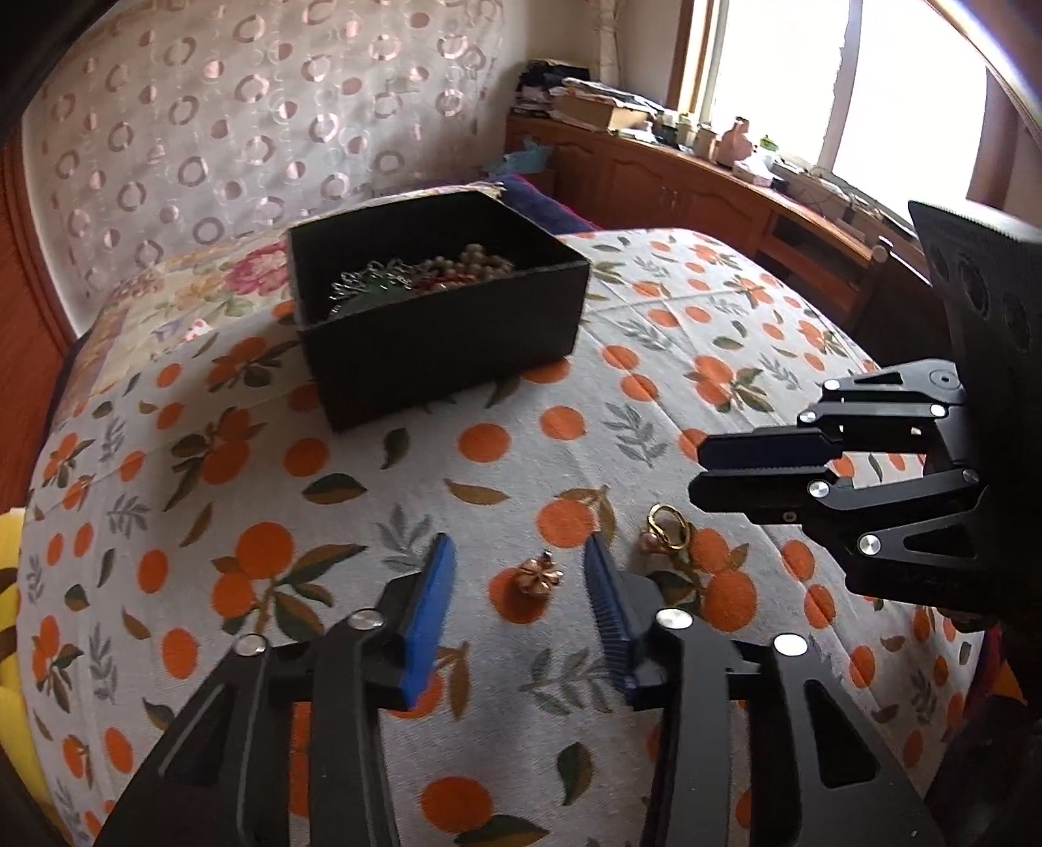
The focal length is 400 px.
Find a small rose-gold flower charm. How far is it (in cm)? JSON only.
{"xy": [535, 577], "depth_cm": 12.9}
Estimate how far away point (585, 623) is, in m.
0.12
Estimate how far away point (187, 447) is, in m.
0.15
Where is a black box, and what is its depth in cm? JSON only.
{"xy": [443, 352], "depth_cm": 16.1}
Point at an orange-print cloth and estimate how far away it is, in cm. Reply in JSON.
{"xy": [455, 456], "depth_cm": 16.3}
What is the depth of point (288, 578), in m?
0.12
